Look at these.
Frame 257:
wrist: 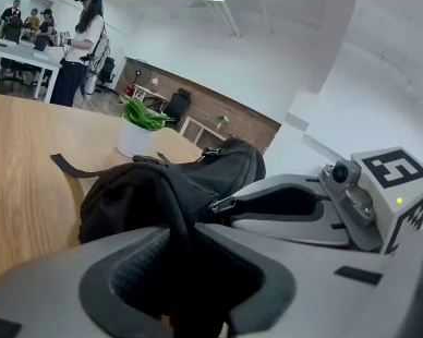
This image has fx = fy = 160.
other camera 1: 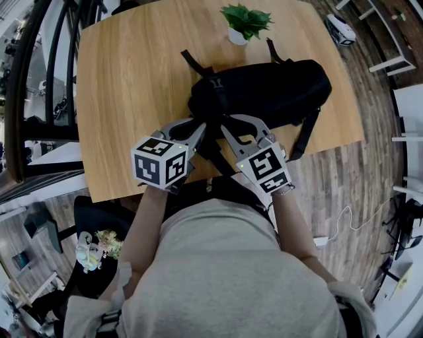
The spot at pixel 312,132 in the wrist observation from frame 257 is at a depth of 2.57 meters.
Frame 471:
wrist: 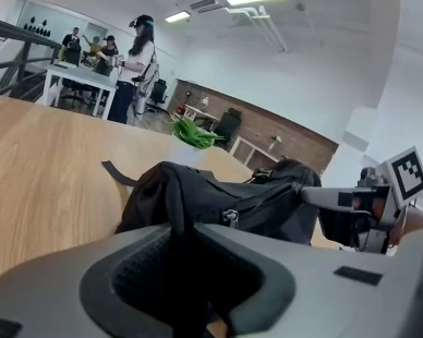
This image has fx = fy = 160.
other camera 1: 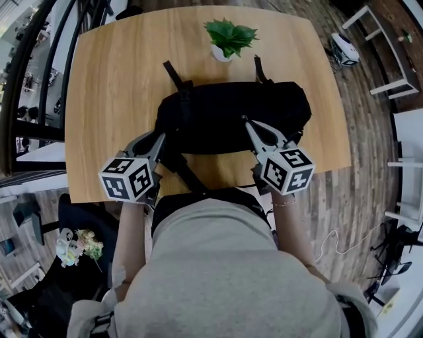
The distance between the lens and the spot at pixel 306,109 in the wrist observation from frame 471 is 2.73 meters.
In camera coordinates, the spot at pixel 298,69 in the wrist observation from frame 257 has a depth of 2.57 meters.
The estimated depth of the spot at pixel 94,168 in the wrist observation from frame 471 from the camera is 0.29 meters.
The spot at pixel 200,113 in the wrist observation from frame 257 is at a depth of 3.47 meters.
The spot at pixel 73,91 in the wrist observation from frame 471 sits 2.24 meters from the camera.
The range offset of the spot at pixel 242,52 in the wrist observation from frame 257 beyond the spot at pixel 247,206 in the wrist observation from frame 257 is 2.72 meters.
